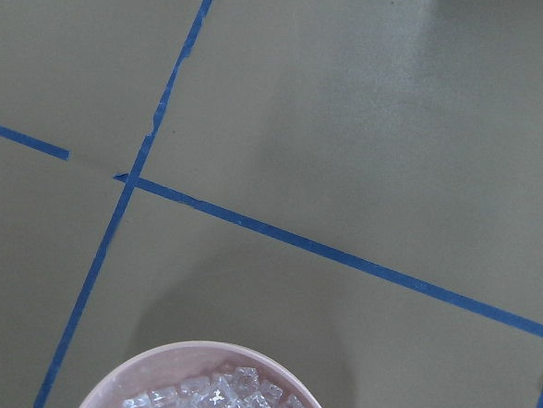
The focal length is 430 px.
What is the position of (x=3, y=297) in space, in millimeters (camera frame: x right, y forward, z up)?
(-258, 413, -90)

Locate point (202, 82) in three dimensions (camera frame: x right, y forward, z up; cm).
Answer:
(-6.8, 41.8, 11.9)

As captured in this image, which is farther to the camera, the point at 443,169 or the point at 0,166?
the point at 0,166

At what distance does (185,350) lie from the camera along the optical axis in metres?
0.304

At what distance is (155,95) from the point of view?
1.384 ft

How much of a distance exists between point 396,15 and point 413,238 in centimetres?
21.3

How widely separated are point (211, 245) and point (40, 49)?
27.7 cm

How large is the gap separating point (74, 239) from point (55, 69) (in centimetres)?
17.7

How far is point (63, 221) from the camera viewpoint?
1.365 ft

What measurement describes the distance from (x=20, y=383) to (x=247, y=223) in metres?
0.258

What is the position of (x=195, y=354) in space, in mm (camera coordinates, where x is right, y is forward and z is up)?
(-58, 328, -115)

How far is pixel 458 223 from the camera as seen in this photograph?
1.228ft

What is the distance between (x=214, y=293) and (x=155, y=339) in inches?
2.66

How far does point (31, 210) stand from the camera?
1.382 ft

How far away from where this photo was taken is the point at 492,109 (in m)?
0.383

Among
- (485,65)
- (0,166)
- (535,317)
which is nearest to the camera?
(535,317)

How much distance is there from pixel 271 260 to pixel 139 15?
0.284m

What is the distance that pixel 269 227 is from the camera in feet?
1.290

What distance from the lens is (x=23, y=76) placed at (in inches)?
17.39

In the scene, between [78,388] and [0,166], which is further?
[0,166]

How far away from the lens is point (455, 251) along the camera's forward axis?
0.372m

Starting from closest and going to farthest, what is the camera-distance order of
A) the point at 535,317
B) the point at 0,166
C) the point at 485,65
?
the point at 535,317 → the point at 485,65 → the point at 0,166

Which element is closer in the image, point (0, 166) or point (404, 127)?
point (404, 127)
